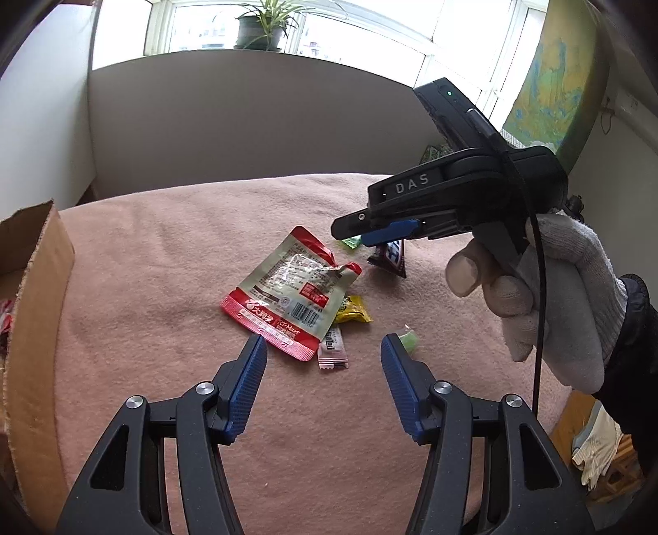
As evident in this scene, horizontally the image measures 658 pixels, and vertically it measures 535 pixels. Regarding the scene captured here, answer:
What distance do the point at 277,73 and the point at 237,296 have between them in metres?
0.60

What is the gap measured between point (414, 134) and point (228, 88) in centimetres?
61.6

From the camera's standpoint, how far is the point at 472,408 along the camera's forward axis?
0.06m

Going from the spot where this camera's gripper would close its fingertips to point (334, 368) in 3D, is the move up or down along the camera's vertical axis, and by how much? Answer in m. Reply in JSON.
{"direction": "down", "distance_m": 0.030}

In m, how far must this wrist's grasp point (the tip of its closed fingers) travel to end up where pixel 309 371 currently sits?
0.04

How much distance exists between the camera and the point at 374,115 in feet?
2.15

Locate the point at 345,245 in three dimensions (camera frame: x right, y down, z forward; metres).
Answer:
(0.021, -0.027, 0.246)

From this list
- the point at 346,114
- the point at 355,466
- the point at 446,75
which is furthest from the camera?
the point at 446,75

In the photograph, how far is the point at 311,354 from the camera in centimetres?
16.4

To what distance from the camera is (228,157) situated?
0.61 m

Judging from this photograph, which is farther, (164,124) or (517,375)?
(164,124)

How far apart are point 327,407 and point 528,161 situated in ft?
0.61

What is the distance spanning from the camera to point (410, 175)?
127 mm

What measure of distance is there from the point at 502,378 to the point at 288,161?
71.7 cm

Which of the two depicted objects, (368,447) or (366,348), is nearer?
(368,447)

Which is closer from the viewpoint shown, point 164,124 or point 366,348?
point 366,348

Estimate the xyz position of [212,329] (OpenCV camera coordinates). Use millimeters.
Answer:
(-78, 39, 162)

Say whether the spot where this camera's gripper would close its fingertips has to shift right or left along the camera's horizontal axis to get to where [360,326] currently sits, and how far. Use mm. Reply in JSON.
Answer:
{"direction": "right", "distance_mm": 28}

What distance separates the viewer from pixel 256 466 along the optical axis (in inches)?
4.31

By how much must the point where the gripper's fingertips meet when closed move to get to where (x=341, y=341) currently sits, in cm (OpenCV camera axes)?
(1.3, 1.4, 4.6)

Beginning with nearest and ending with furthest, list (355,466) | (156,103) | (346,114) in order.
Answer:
(355,466) < (156,103) < (346,114)

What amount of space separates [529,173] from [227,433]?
0.561 feet

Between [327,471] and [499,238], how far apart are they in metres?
0.17

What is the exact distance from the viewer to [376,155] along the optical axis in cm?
77.0

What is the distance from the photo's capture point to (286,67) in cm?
47.5

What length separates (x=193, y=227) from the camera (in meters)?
0.22

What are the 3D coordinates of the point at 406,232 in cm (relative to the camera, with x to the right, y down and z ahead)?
(7.1, -3.5, 20.9)
